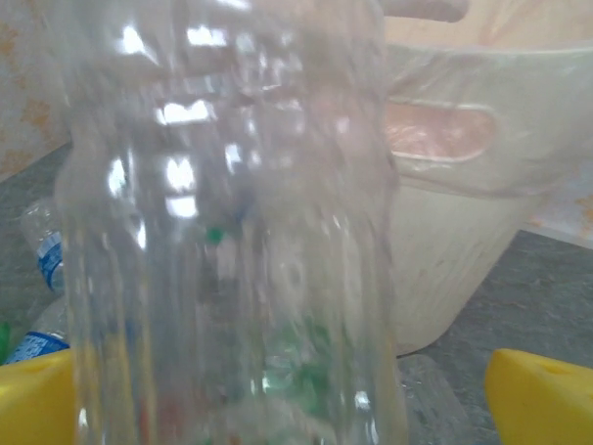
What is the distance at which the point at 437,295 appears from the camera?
0.309 meters

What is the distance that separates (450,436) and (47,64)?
0.790 metres

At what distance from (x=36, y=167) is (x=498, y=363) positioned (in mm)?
694

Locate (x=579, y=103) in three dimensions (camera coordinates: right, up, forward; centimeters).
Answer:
(14.0, 5.9, 18.9)

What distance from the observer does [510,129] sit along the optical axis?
0.180 meters

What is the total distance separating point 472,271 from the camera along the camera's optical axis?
291mm

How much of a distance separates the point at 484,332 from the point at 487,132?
29.1 cm

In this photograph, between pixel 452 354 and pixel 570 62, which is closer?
pixel 570 62

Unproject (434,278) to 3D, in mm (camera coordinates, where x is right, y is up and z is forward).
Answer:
(102, -41, 282)

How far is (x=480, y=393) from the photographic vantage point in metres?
0.351

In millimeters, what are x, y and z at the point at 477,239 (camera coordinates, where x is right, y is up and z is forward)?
(121, -11, 256)

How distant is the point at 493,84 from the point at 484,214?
9.5 centimetres

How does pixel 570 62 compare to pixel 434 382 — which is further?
pixel 434 382

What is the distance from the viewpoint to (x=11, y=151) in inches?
25.27

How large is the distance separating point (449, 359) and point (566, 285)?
0.621 feet

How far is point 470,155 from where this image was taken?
0.612 feet

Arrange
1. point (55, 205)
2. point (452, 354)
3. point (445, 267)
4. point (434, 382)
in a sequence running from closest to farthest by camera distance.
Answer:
1. point (445, 267)
2. point (434, 382)
3. point (452, 354)
4. point (55, 205)

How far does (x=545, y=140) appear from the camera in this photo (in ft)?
0.646

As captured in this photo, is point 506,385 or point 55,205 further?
point 55,205

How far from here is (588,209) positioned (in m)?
0.504

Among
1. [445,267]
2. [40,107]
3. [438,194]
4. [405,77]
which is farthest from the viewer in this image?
[40,107]

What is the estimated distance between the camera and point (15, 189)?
55.7 centimetres

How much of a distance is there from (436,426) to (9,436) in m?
0.297
